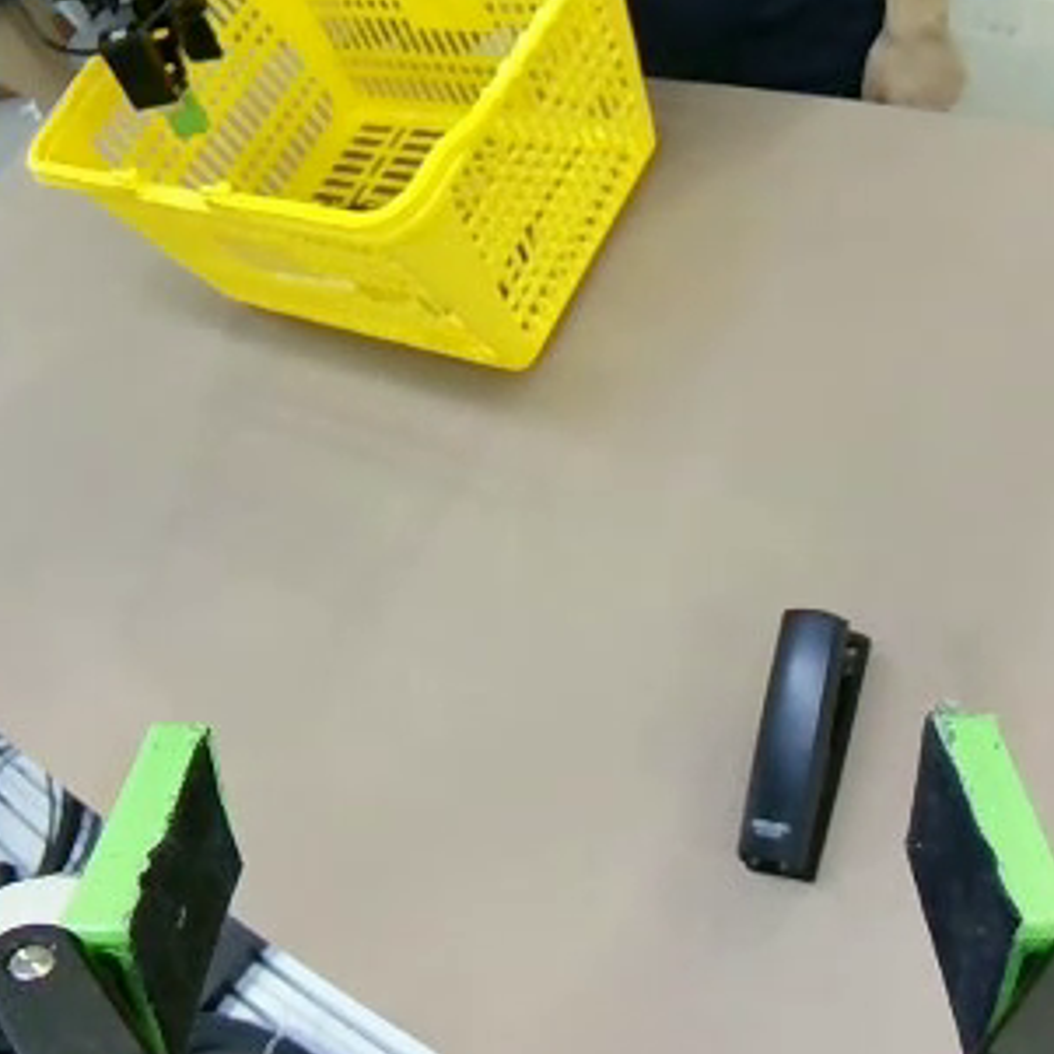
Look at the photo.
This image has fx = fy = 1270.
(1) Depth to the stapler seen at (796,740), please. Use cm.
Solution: 52 cm.
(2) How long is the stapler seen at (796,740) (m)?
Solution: 0.12 m.
